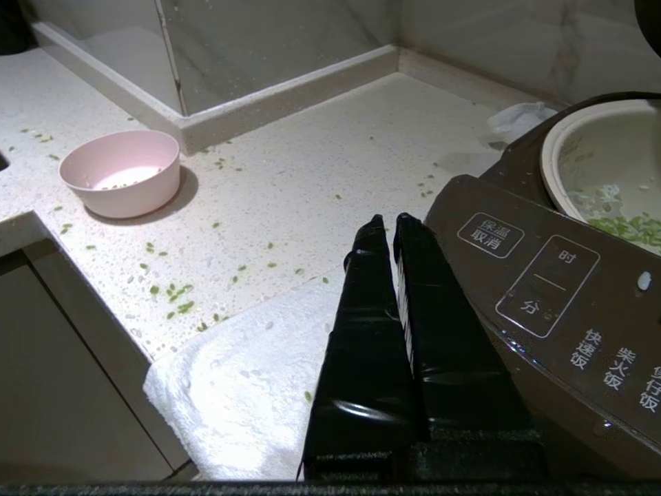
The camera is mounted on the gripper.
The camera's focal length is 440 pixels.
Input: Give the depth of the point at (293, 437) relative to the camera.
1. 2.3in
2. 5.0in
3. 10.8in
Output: 3. 10.8in
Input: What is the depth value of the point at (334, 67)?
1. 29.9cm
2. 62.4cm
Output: 2. 62.4cm
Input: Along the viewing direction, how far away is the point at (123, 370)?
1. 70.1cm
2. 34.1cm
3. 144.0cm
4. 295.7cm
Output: 1. 70.1cm
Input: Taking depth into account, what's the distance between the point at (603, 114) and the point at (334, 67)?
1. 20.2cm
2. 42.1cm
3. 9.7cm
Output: 2. 42.1cm
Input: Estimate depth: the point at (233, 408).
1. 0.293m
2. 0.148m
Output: 1. 0.293m
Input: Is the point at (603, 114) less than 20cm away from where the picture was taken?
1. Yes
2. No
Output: 2. No
